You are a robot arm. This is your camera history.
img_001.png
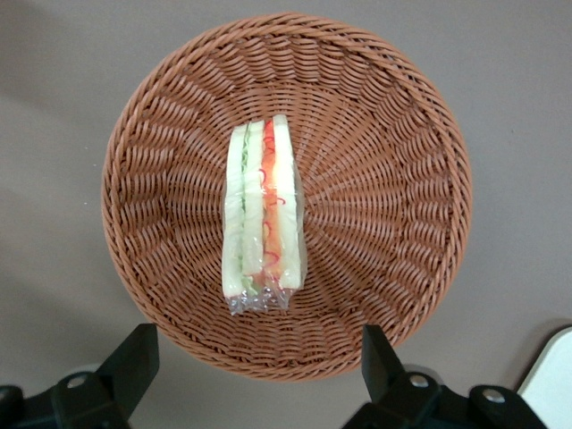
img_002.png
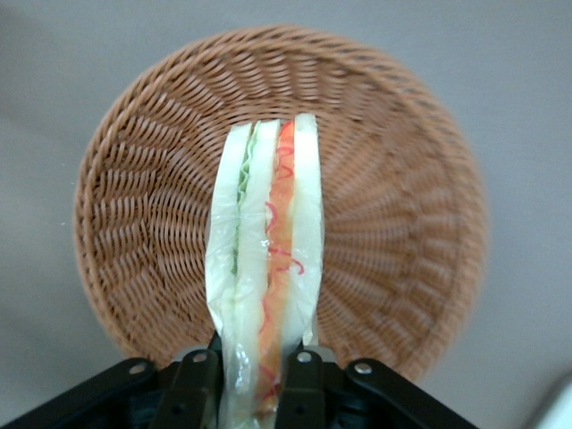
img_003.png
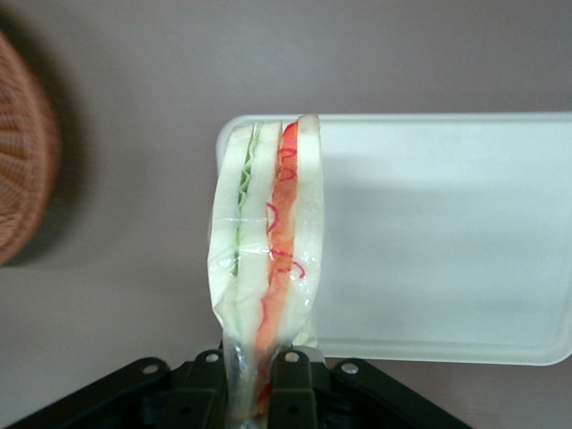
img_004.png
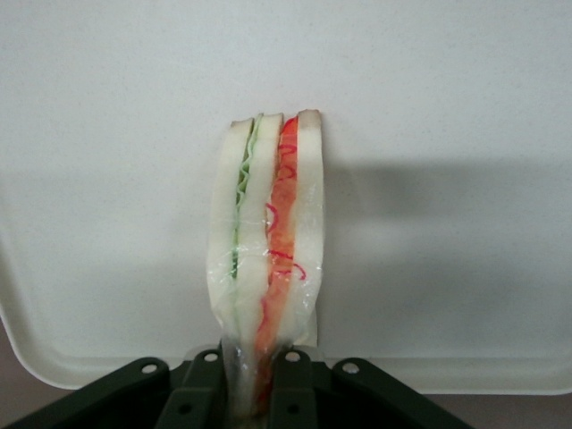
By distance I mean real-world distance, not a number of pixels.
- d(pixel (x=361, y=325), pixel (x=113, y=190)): 172 mm
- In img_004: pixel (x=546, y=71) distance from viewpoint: 165 mm
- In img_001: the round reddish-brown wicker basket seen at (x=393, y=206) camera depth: 309 mm
